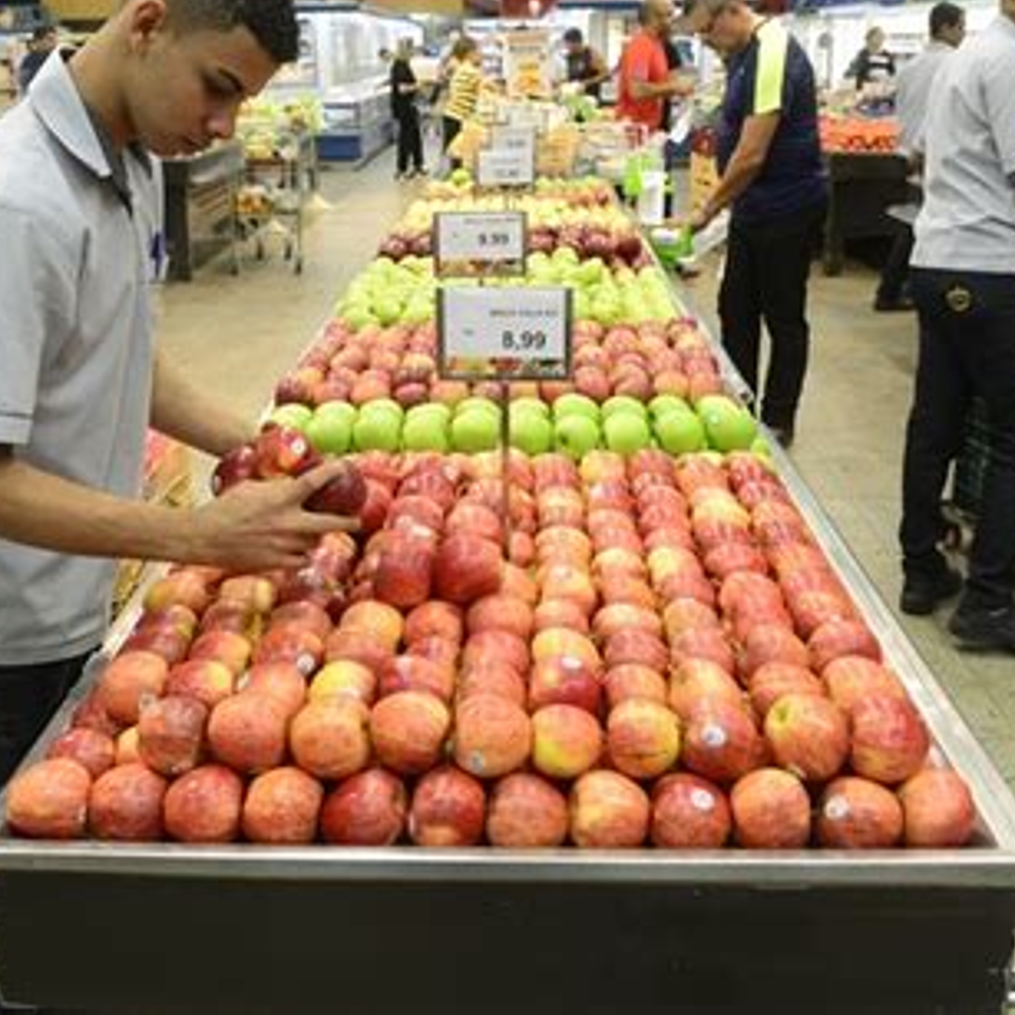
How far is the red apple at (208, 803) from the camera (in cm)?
152.3
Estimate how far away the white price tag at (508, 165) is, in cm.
626.6
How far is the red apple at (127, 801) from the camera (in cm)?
153.0
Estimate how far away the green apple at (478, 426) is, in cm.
283.8
